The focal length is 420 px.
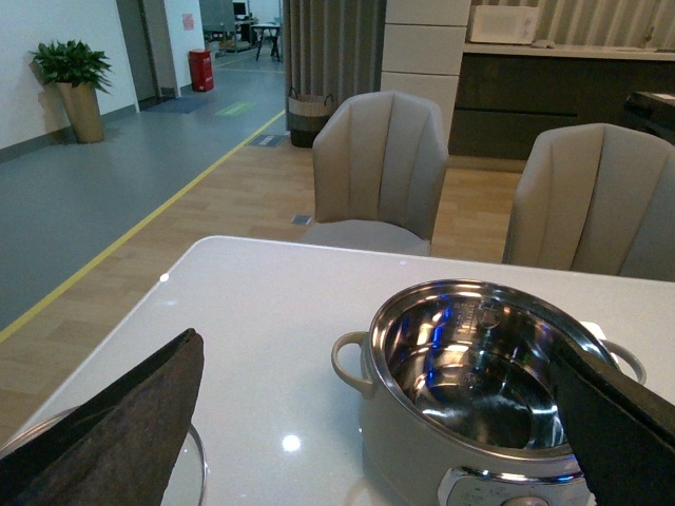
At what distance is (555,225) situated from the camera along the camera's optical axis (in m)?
1.175

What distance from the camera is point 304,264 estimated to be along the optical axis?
0.832m

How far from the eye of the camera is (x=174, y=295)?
0.736m

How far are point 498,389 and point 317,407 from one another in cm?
22.1

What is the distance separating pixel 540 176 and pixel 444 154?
33.3 cm

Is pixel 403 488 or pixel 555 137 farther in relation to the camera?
pixel 555 137

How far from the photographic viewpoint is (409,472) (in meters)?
0.373

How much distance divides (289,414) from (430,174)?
105.6 cm

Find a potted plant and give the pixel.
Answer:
(77, 85)

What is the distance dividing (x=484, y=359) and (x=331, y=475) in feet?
0.727

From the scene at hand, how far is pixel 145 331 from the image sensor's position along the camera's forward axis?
0.657 meters

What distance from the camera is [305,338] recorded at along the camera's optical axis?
0.650 meters

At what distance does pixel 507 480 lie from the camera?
1.033ft

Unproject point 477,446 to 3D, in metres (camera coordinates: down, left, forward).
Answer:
(0.142, -0.108, 0.322)

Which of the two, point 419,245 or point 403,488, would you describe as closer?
point 403,488

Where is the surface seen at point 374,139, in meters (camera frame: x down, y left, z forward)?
(-0.431, -0.135, 1.493)

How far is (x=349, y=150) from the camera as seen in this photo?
1.518 m

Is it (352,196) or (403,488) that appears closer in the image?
(403,488)
